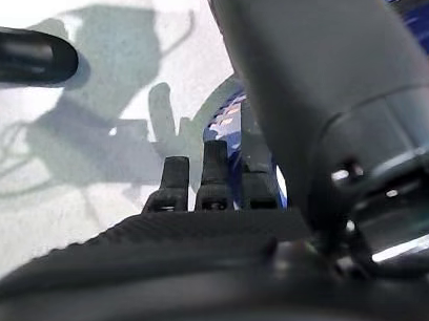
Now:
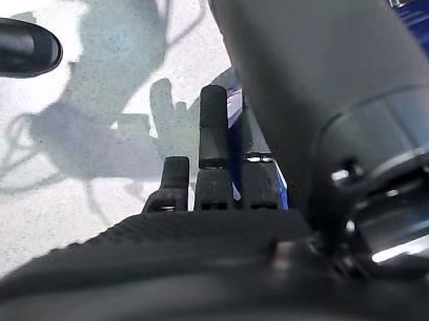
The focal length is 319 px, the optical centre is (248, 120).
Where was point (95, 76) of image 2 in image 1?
[110, 79]
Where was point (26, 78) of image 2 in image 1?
[45, 85]
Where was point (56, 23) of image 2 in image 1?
[72, 30]
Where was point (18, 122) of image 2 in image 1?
[39, 126]
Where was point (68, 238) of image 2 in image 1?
[90, 236]
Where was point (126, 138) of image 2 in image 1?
[142, 139]
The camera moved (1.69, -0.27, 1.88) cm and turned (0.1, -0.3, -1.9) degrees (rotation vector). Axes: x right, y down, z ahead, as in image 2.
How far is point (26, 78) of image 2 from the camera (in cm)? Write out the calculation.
In image 1: (45, 85)
Lens distortion: small
Corrected for the turn = (45, 85) rotated by (-0.1, 0.3, 1.9) degrees = (49, 79)
Shift in x = 49 - 26 = 23 px
Pixels from centre = 49 - 248 = -199 px
Depth = (focal length · move right - pixels from centre · move ahead) / shift = (319 · 1.69 - (-199) · 1.88) / 23 = (539.11 - (-374.12)) / 23 = 913.23 / 23 = 39.7 cm
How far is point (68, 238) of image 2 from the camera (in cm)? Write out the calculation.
In image 1: (90, 236)
Lens distortion: small
Corrected for the turn = (90, 236) rotated by (-0.1, 0.3, 1.9) degrees = (88, 231)
Shift in x = 88 - 68 = 20 px
Pixels from centre = 88 - 248 = -160 px
Depth = (focal length · move right - pixels from centre · move ahead) / shift = (319 · 1.69 - (-160) · 1.88) / 20 = (539.11 - (-300.8)) / 20 = 839.91 / 20 = 42.0 cm
